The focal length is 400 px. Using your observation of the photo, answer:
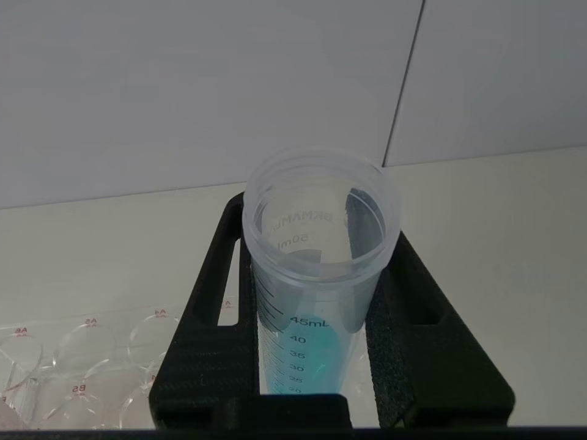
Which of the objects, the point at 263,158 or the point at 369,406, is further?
the point at 263,158

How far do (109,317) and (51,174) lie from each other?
15.2 centimetres

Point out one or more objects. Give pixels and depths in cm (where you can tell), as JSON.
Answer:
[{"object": "clear rack", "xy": [68, 361]}, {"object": "bench", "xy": [527, 274], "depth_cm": 34.4}]

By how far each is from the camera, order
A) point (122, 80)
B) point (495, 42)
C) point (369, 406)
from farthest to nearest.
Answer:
1. point (495, 42)
2. point (122, 80)
3. point (369, 406)

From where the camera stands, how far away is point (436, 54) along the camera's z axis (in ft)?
1.121

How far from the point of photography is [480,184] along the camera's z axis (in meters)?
0.419

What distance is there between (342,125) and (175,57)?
0.534 ft

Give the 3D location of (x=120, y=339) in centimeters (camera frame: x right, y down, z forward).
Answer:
(-12.8, 8.8, 28.5)

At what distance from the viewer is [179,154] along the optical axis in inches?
14.30

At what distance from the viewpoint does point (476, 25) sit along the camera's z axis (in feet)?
1.076

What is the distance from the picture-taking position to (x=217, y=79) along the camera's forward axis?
31.7 cm

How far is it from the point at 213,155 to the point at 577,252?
34.1cm

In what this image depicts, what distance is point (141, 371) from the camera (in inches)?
10.56

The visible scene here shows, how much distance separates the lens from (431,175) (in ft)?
1.393

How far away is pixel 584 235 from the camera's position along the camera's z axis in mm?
376

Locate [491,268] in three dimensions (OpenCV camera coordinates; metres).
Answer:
(0.169, 0.042, 0.346)

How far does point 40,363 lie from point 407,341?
29.3cm

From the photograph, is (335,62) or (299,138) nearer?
(335,62)
